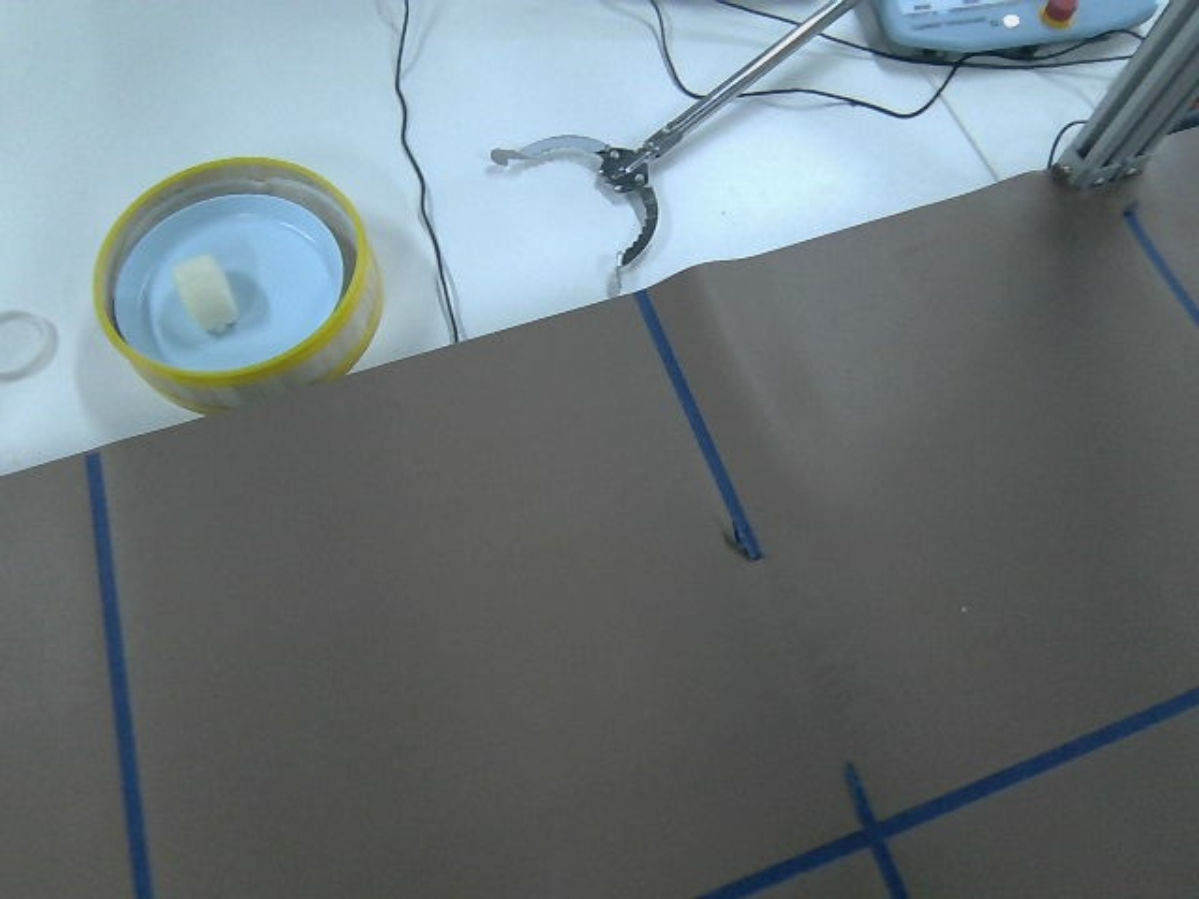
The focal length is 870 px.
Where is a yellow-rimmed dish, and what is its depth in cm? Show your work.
Location: (235, 281)
Opposite edges: (98, 317), (370, 243)
Size in the image = sqrt((370 - 98)^2 + (317 - 243)^2) = 282 px
Physical size: about 18.5 cm
Depth = focal length * physical size / size in the image = 870 * 18.5 / 282 = 57.1 cm
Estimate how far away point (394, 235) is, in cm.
67.6
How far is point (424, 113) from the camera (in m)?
0.738
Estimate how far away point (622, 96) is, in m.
0.757
